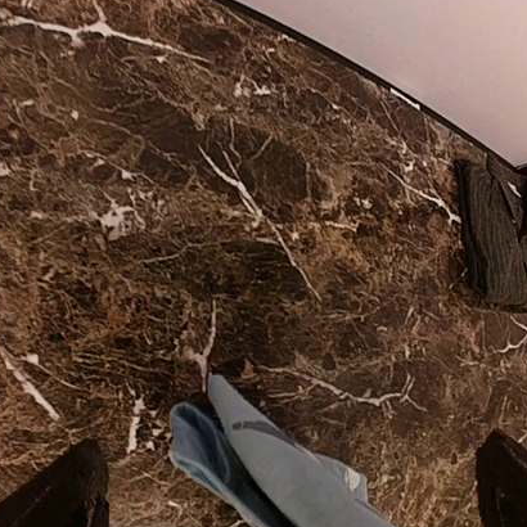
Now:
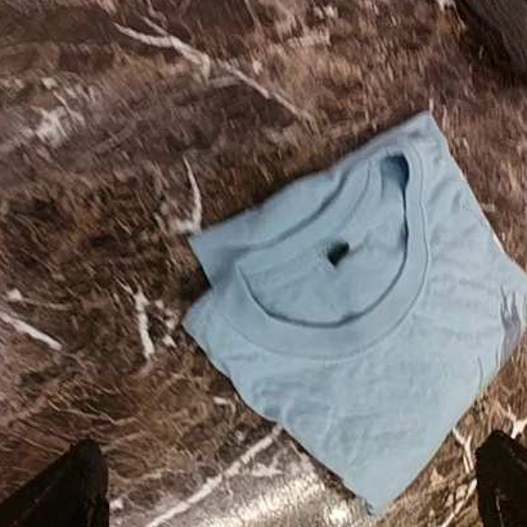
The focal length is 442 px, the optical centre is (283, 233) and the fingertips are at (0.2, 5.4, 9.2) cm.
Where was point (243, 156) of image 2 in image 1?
[258, 314]
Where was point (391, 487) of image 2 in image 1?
out of view
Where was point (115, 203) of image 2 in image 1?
[146, 315]
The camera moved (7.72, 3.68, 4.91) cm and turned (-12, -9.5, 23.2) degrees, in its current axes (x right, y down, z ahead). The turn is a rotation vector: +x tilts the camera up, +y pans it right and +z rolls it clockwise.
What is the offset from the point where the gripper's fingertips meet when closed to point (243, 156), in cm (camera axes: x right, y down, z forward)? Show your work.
Same point in image 1: (258, 314)
Lens distortion: small
With the camera's turn undone = (258, 314) rotated by (12, 9.5, -23.2) degrees = (345, 212)
Disparity in x = 345 - 243 = 102 px
Pixels from centre = 345 - 283 = 62 px
Depth = (focal length * move right - pixels from centre * move ahead) / disparity = (442 * 7.72 - 62 * 4.91) / 102 = (3412.24 - 304.42) / 102 = 3107.82 / 102 = 30.5 cm
Right of the camera = (x - centre x) * depth / focal length = (243 - 283) * 30.5 / 442 = -2.8 cm
Down from the camera = (y - centre y) * depth / focal length = (156 - 233) * 30.5 / 442 = -5.3 cm
From the fingertips = (right, down, depth) - fingertips = (-2.8, -5.3, 30.5) - (0.2, 5.4, 9.2) = (-3.0, -10.7, 21.3) cm
If I closed now, would that point be between the fingertips? no
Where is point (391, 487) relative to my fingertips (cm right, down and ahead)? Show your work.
Same point in image 1: out of view, so can't triangulate
Estimated depth ~ 24.0 cm
Right of the camera ~ 6.8 cm
Down from the camera ~ 16.0 cm
From the fingertips = (right, down, depth) - fingertips = (6.8, 16.0, 24.0) - (0.2, 5.4, 9.2) = (6.6, 10.6, 14.8) cm
If I closed now, would that point be between the fingertips? no
